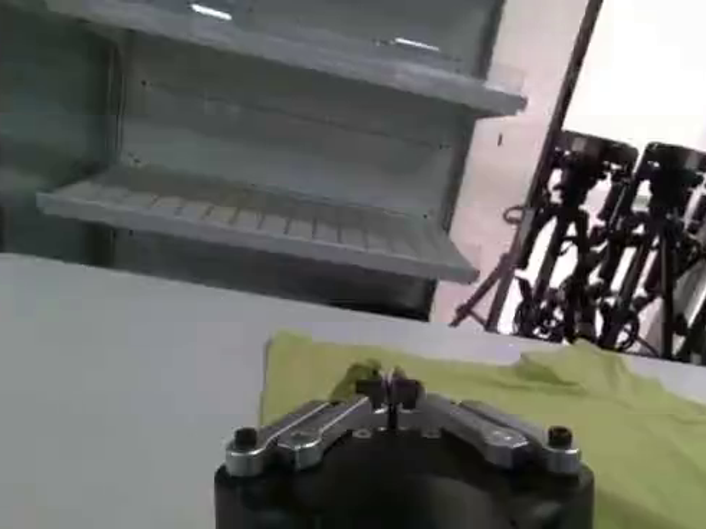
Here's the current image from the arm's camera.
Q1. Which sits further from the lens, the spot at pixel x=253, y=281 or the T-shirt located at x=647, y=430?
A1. My answer is the spot at pixel x=253, y=281.

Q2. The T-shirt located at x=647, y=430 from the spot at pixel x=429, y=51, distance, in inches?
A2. roughly 42.4 inches

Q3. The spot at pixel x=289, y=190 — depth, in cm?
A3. That's 130.9 centimetres.

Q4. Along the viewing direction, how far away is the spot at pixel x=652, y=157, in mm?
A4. Roughly 1120 millimetres.

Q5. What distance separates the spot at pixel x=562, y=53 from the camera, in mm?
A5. I'd estimate 873 millimetres.

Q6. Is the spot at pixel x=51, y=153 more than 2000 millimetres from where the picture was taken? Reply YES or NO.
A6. NO

